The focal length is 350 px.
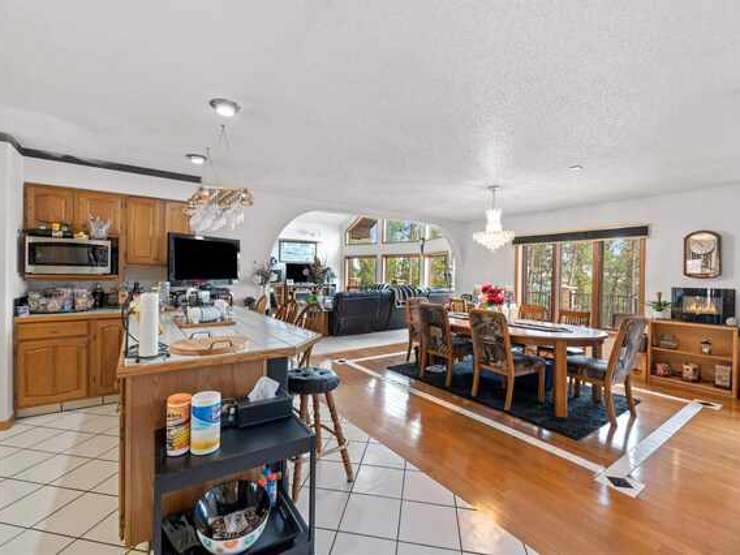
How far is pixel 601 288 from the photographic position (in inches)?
208

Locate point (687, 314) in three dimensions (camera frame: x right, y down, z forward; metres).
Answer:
(3.73, 0.44, 4.15)

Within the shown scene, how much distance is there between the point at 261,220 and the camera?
489cm

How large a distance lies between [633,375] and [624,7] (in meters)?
4.65

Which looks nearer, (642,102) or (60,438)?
(642,102)

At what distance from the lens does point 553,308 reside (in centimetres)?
585

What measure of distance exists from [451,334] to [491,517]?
7.66ft

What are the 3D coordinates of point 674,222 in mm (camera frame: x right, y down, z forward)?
(3832, -697, 4443)

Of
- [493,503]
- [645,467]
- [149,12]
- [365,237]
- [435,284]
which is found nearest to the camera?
[149,12]

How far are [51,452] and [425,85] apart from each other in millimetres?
3458

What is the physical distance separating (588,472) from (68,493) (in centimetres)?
317

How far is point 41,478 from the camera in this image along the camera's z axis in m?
2.13

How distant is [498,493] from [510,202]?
4.14 metres

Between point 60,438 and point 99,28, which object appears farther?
point 60,438

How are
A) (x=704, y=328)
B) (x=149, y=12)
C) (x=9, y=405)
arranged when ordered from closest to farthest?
1. (x=149, y=12)
2. (x=9, y=405)
3. (x=704, y=328)

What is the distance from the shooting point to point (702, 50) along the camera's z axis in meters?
1.64

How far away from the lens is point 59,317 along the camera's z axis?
306 centimetres

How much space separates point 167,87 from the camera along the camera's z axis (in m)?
2.08

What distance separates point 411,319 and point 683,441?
2880 millimetres

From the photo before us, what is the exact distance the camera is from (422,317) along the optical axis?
13.7 ft

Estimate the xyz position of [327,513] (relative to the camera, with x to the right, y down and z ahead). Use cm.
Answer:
(-23, 127, 188)

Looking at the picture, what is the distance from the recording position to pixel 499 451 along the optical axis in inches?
101

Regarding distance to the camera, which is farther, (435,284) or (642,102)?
(435,284)
